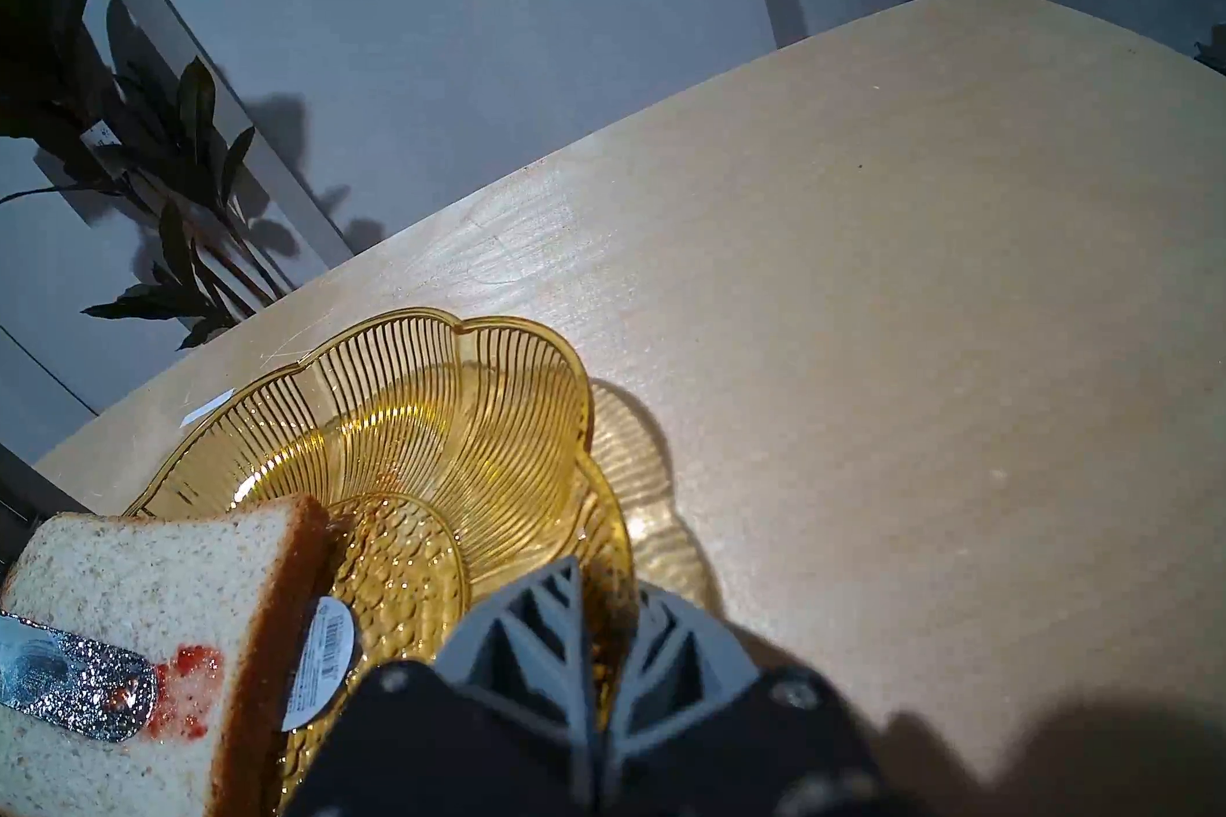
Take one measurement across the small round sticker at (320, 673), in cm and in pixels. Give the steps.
Real span: about 3.4 cm
Edge pixels: (305, 723), (342, 603)
Apparent span = sqrt((342 - 305)^2 + (723 - 603)^2) = 126 px
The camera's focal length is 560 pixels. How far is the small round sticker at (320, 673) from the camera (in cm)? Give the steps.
Distance = focal length * real span / apparent span = 560 * 3.4 / 126 = 15.1 cm
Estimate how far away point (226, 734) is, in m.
0.13
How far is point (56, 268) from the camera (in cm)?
149.8
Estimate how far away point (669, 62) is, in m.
1.28
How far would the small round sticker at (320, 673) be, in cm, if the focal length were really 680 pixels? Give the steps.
Distance = focal length * real span / apparent span = 680 * 3.4 / 126 = 18.3 cm
